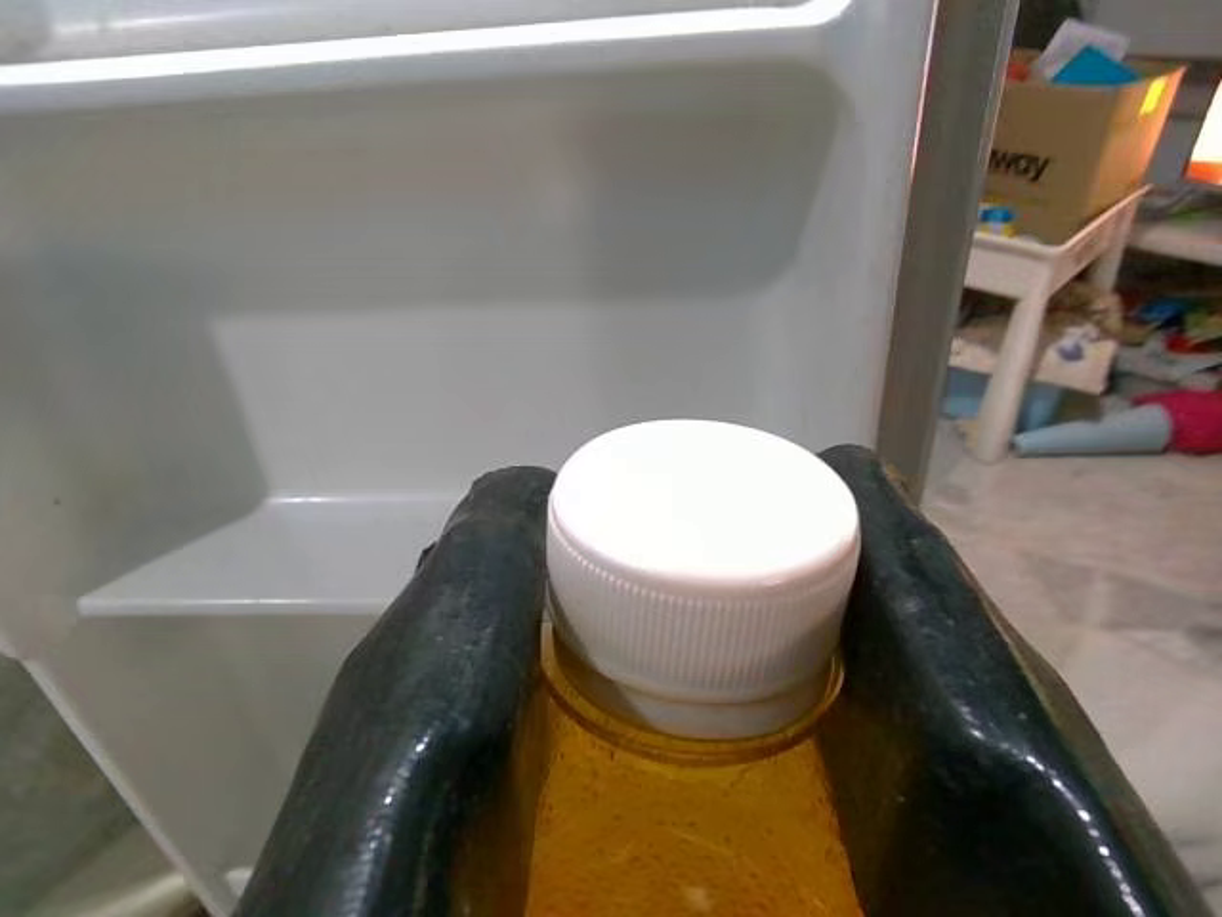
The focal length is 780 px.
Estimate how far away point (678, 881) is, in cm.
7.0
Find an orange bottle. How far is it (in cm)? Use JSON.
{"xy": [697, 803], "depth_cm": 6.9}
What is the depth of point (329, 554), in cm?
33.5
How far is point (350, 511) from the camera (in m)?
0.35
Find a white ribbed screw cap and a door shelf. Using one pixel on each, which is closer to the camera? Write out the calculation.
White ribbed screw cap: at (701, 543), depth ≈ 6.4 cm
Door shelf: at (289, 564), depth ≈ 33.4 cm
Compare the depths: 6.4 < 33.4
Closer to the camera: white ribbed screw cap
